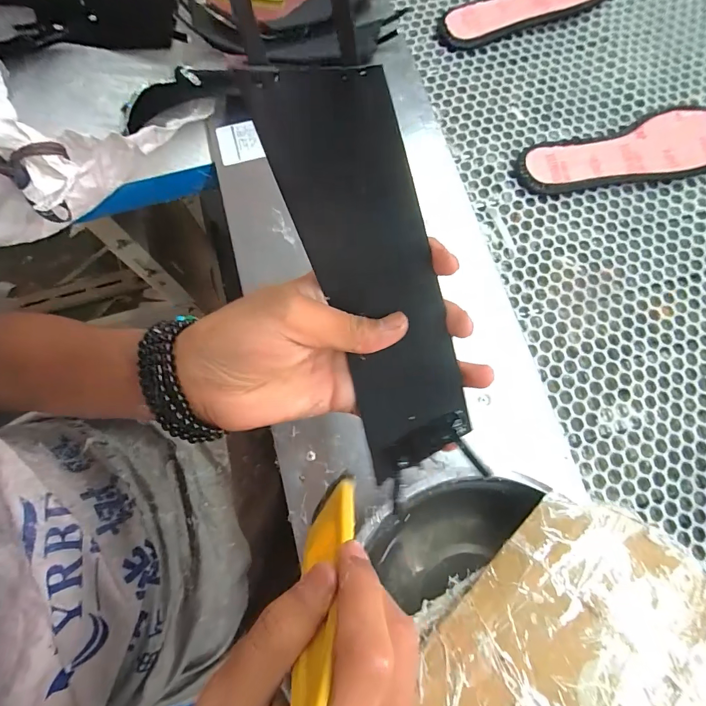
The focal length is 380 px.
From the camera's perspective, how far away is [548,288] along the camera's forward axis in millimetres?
394

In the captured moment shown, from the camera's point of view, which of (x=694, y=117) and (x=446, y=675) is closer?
(x=446, y=675)

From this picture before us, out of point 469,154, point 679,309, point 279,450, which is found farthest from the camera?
point 469,154

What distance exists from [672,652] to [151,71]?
0.690m

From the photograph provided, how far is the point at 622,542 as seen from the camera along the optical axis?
239mm

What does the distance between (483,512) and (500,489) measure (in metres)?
0.035

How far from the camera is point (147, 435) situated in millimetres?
421

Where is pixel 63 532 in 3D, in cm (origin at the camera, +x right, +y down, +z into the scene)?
(-21.9, 13.7, 29.1)

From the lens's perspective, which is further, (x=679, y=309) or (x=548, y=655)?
(x=679, y=309)

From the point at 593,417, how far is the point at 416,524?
0.654 feet

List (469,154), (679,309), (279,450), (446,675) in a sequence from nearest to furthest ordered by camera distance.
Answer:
(446,675) < (279,450) < (679,309) < (469,154)

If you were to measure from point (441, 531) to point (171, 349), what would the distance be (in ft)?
0.786

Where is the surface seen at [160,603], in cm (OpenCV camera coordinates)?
(-17.7, 23.0, 34.6)

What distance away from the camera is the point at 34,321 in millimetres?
297

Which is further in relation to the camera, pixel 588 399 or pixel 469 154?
pixel 469 154

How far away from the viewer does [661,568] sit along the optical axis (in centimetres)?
23.4

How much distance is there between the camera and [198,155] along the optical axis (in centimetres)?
42.4

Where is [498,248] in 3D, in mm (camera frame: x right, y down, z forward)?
(154, -110, 411)

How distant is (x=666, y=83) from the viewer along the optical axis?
47.3 cm

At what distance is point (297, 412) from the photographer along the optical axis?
0.708 feet

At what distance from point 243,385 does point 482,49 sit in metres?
0.539

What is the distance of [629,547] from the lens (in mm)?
237

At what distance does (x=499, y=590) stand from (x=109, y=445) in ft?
1.210
